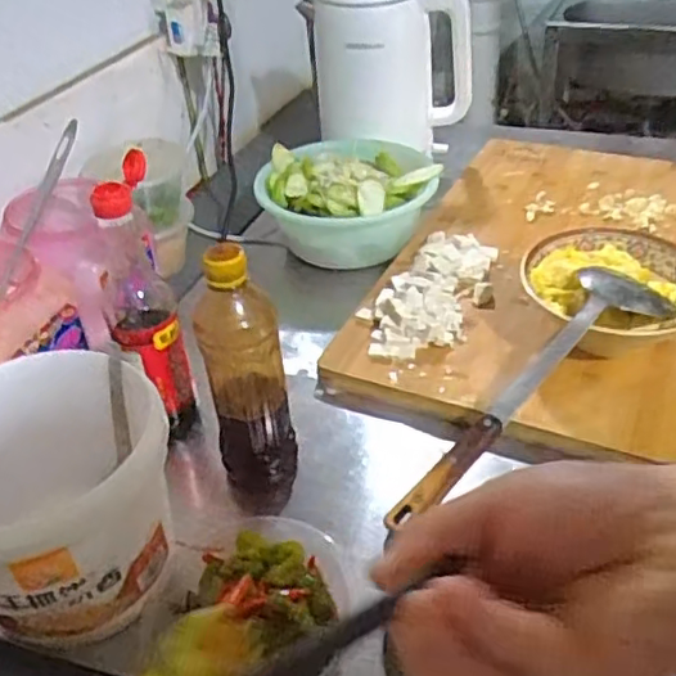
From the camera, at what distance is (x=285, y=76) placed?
49.82 inches

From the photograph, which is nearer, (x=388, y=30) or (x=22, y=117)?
(x=22, y=117)

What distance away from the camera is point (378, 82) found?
97.7cm

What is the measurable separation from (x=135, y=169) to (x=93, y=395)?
180 millimetres

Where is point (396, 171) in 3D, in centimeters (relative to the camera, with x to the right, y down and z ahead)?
(7.2, -20.6, 92.3)

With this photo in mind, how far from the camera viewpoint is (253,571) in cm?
53.8

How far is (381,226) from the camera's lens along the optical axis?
0.84m

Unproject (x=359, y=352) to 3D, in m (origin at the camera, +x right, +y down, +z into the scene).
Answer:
(0.021, 0.014, 0.735)

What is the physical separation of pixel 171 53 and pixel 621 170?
62.0cm

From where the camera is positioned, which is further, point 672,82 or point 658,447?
point 672,82

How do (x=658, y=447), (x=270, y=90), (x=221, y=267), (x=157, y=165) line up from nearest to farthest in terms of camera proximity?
1. (x=221, y=267)
2. (x=658, y=447)
3. (x=157, y=165)
4. (x=270, y=90)

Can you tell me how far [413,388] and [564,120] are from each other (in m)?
1.49

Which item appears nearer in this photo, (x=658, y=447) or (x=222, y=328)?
(x=222, y=328)

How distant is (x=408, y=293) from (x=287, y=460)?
21.9cm

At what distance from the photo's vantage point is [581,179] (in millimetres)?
987

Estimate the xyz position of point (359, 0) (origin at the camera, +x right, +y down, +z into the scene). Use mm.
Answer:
(26, -423, 925)

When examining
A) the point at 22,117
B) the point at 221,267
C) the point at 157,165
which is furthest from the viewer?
the point at 157,165

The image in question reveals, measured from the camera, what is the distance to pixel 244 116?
4.077 ft

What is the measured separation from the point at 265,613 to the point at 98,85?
0.65 meters

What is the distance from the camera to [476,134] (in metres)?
1.14

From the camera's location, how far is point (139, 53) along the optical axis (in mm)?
949

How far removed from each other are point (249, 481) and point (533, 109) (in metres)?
1.62

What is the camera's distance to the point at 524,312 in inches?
30.23
